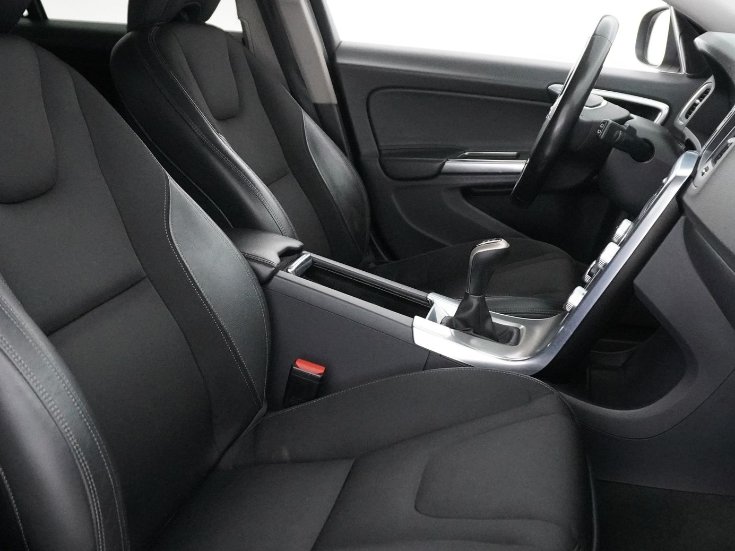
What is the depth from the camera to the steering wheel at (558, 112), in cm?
164.0
